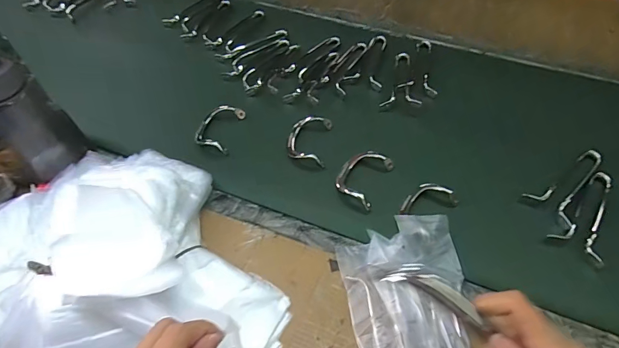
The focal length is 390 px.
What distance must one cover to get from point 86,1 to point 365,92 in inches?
27.99

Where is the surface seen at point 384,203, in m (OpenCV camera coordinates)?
(0.133, 0.052, 0.681)

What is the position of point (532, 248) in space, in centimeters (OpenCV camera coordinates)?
(32.5, 10.9, 56.3)

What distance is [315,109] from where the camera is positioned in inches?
27.89

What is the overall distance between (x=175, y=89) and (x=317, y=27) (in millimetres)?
345

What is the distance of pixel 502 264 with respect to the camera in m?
0.597

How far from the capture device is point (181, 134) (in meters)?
0.699

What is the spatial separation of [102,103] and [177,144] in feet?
0.441

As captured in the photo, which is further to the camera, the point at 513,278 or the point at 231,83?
the point at 231,83

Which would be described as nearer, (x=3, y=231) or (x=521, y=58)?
(x=3, y=231)

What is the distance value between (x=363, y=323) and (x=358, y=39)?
585 mm

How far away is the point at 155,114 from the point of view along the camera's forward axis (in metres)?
0.677

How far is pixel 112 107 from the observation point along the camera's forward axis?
63.2 cm

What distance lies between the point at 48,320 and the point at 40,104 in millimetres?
276

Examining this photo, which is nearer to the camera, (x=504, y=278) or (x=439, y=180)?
(x=504, y=278)

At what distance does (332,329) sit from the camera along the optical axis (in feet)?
1.574

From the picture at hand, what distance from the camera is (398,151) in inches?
27.08

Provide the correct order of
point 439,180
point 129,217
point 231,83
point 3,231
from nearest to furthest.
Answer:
point 129,217, point 3,231, point 439,180, point 231,83

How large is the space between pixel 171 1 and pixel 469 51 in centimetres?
68.7

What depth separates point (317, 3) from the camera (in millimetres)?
913

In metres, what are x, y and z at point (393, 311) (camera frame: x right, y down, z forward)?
(0.101, 0.165, 0.465)

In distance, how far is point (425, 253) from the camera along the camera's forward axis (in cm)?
51.6

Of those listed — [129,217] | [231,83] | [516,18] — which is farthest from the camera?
[516,18]
